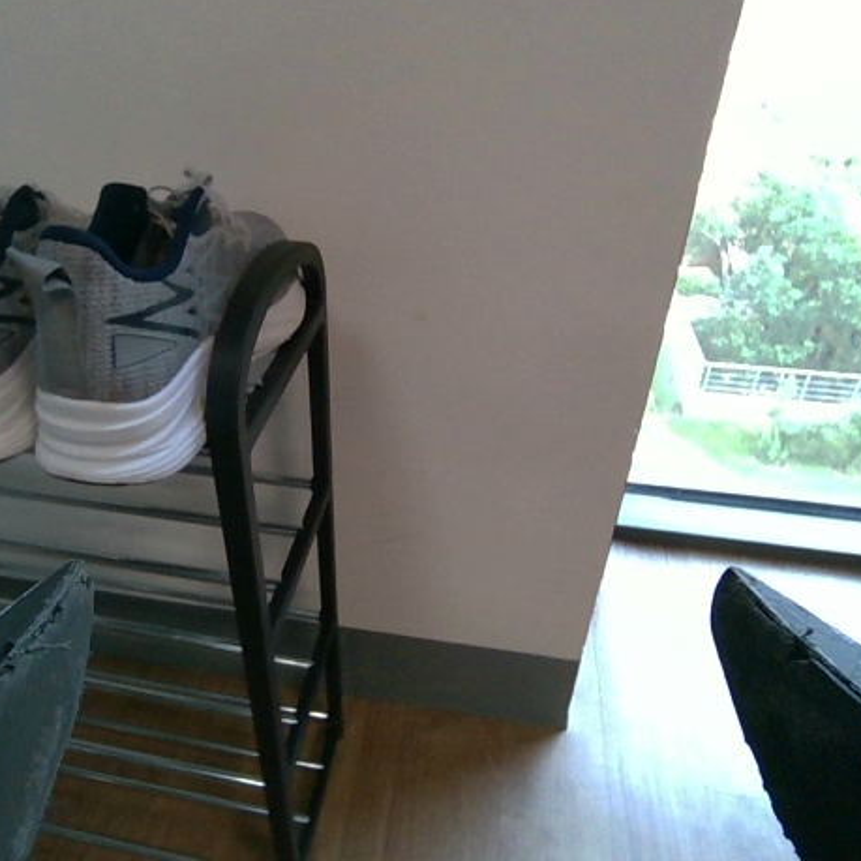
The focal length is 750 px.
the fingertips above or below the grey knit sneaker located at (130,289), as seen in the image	below
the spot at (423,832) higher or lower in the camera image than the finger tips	lower
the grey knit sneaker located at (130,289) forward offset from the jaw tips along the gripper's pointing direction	23.5 cm
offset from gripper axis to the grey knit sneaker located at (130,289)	10.1 cm left and 4.4 cm down
